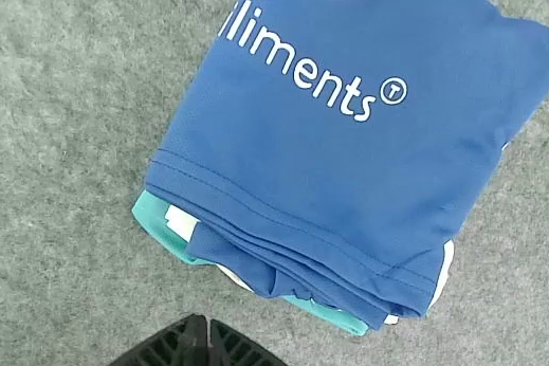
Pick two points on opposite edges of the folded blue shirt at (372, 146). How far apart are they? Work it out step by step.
Physical span ≈ 14.6 cm
Endpoints: (203, 60), (476, 199)
Apparent span = √((476 − 203)² + (199 − 60)²) = 306 px
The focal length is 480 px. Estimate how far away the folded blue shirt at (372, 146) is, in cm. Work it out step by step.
Depth = focal length × physical span ÷ apparent span = 480 × 14.6 ÷ 306 = 22.9 cm
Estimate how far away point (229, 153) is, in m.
0.219
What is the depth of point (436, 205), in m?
0.230
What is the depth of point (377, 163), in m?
0.230
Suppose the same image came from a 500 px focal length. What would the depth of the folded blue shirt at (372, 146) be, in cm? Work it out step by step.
Depth = focal length × physical span ÷ apparent span = 500 × 14.6 ÷ 306 = 23.9 cm
